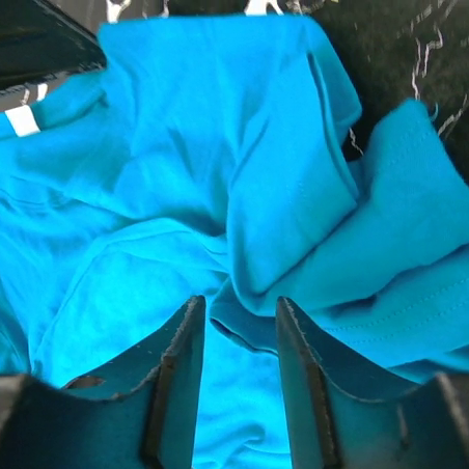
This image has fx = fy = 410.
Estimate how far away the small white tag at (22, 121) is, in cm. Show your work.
Physical size ≈ 2.0 cm
Edges: (16, 108), (28, 134)
Apparent size = √((28 − 16)² + (134 − 108)²) = 29 px
Distance from the camera = focal length × physical size / apparent size = 410 × 2.0 / 29 = 28.3 cm
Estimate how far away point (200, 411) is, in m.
0.244
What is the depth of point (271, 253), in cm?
16.7
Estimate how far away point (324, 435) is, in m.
0.067
